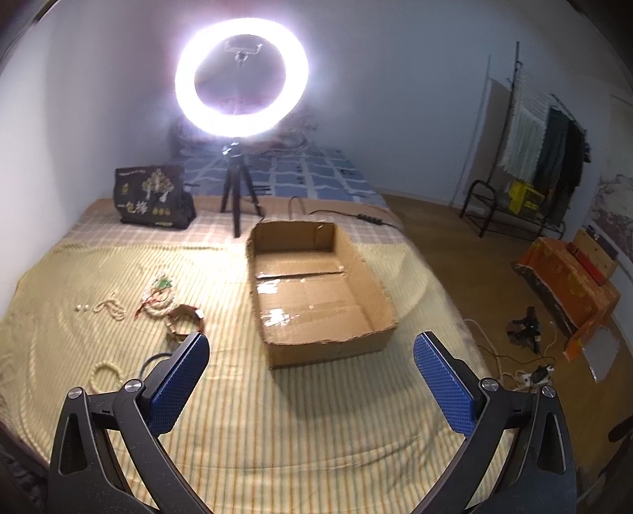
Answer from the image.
What is the distance between the camera and the spot at (319, 348)? I need it in mm. A rough figure will do. Tell me briefly. Seen from the camera, the spot at (319, 348) lies at a depth of 254 millimetres.
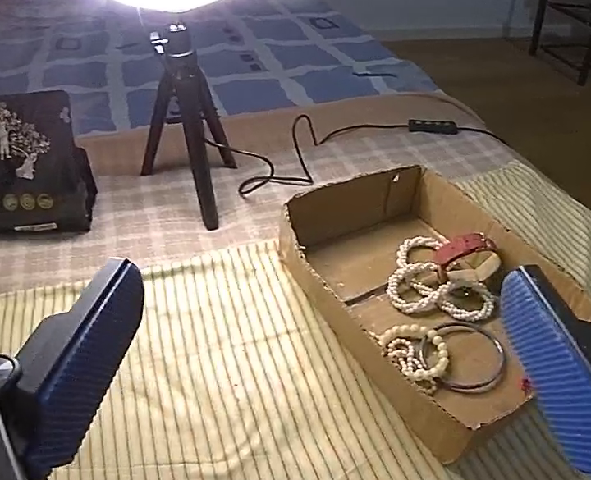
What is the distance between the camera and the spot at (273, 310)? I need it in mm. A rough figure will do. Tell me briefly. Seen from the camera, the spot at (273, 310) lies at a depth of 431 millimetres.
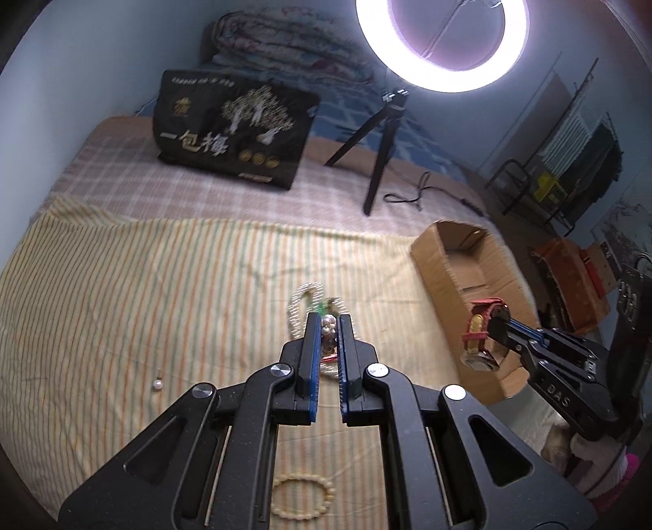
What is the distance between the camera and the spot at (313, 47)? I need it in mm. A rough figure will do. Tell me briefly. Seen from the camera, the spot at (313, 47) lies at a depth of 735 millimetres.
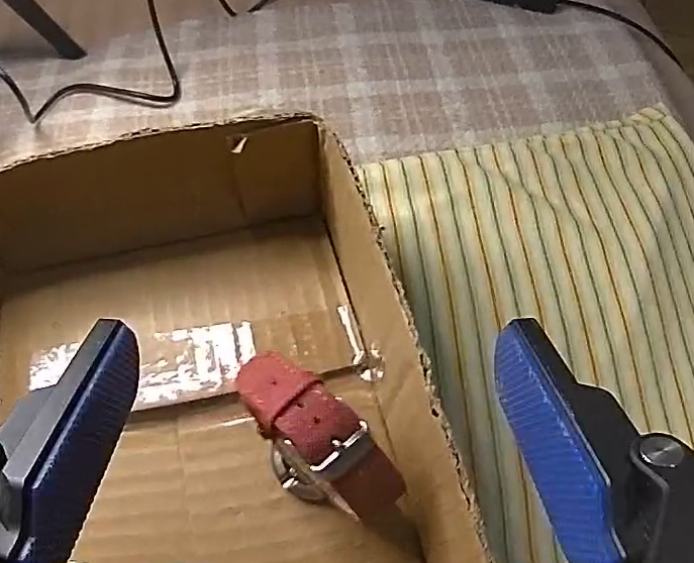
What is the distance between the camera and the spot at (156, 560)? I need it in mm. A rough figure will do. Tell me briefly. Seen from the camera, the spot at (156, 560) lies at a depth of 202 millimetres.
